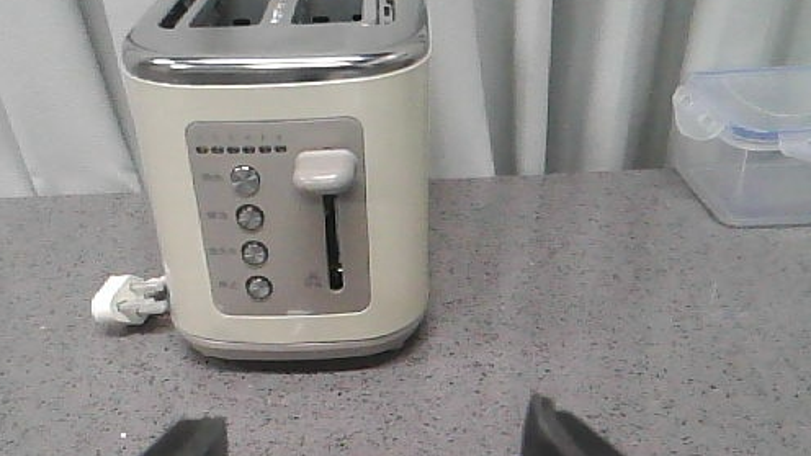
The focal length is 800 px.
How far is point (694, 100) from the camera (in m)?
0.587
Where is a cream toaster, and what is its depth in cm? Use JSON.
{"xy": [277, 74], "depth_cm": 35.8}
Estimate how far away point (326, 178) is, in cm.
36.1
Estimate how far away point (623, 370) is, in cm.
44.8
